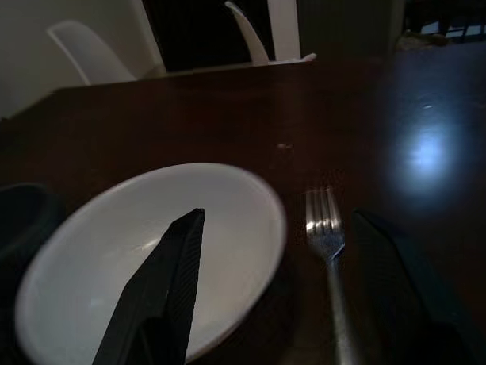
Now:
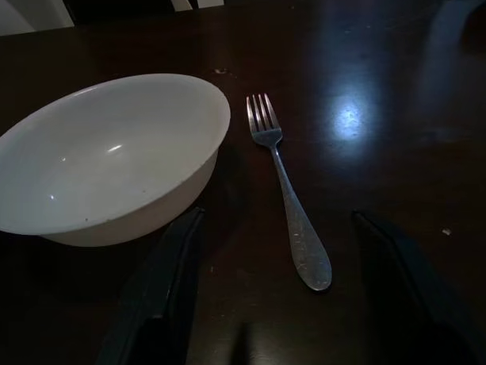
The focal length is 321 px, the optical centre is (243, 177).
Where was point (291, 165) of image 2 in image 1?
[350, 287]
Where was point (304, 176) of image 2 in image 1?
[363, 306]
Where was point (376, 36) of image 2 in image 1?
[463, 114]
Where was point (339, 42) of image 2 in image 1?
[418, 120]
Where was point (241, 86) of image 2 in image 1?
[303, 168]
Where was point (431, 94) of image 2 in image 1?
out of view
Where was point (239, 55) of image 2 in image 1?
[305, 127]
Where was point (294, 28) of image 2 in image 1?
[367, 97]
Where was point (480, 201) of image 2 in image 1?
out of view
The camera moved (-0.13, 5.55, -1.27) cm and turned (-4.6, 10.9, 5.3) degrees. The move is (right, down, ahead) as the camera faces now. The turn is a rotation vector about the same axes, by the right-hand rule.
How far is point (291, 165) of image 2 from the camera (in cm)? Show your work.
Match in image 1: (350, 287)
Lens distortion: small
Without the rotation = (350, 287) rotated by (4.6, -10.9, -5.3) degrees = (292, 248)
Disparity in y = 248 - 165 = 83 px
Pixels from centre = 248 - 177 = 71 px
Depth = (focal length * move down - pixels from centre * move ahead) / disparity = (321 * 5.55 - 71 * (-1.27)) / 83 = (1781.55 - (-90.17)) / 83 = 1871.72 / 83 = 22.6 cm
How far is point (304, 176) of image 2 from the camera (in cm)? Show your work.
Match in image 1: (363, 306)
Lens distortion: small
Without the rotation = (363, 306) rotated by (4.6, -10.9, -5.3) degrees = (304, 263)
Disparity in y = 263 - 176 = 87 px
Pixels from centre = 263 - 177 = 86 px
Depth = (focal length * move down - pixels from centre * move ahead) / disparity = (321 * 5.55 - 86 * (-1.27)) / 87 = (1781.55 - (-109.22)) / 87 = 1890.77 / 87 = 21.7 cm
